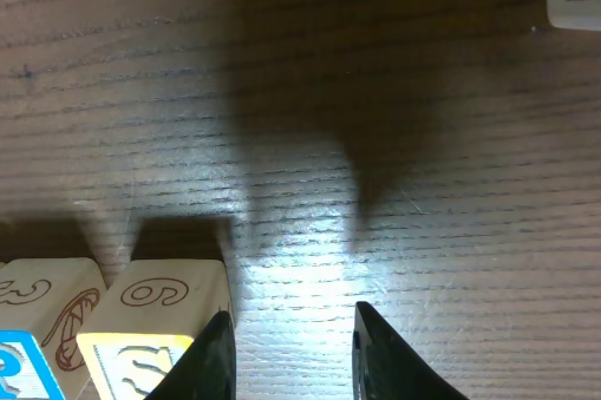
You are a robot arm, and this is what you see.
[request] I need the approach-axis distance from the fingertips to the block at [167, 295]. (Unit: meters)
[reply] 0.009 m.
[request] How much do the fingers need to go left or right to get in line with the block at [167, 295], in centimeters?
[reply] 3.0 cm to the left.
